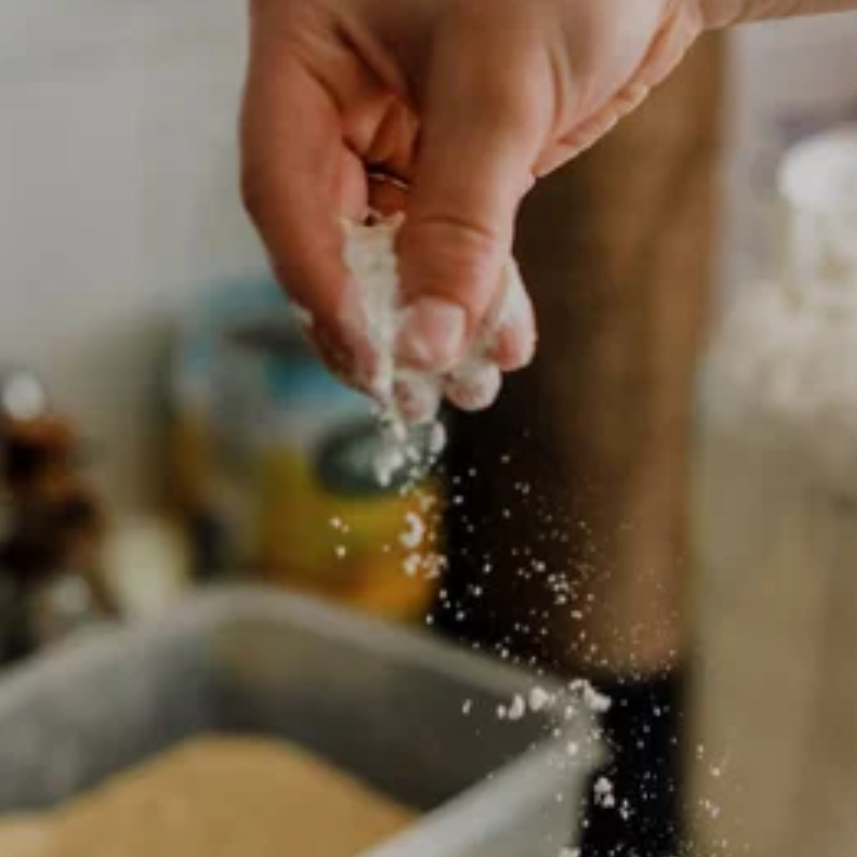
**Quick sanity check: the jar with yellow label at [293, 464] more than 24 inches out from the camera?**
Yes

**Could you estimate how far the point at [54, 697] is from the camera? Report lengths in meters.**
I'd say 1.175 meters.

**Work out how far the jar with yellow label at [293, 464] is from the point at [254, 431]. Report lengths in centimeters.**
About 1.5 centimeters apart.

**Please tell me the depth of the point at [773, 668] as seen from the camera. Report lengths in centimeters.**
It's 108.7 centimeters away.

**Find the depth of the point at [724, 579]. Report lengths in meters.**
The point at [724, 579] sits about 1.094 meters away.

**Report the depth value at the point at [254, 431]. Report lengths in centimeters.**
The depth is 126.3 centimeters.

